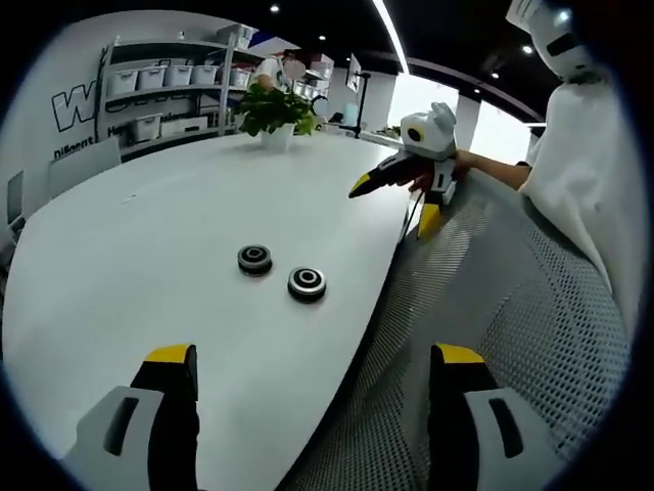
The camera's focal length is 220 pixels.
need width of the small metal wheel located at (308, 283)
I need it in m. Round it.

0.04 m

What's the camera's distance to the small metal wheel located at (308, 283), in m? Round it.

0.23 m

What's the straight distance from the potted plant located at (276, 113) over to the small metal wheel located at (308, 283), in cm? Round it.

80 cm

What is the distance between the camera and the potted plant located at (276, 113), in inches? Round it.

29 in

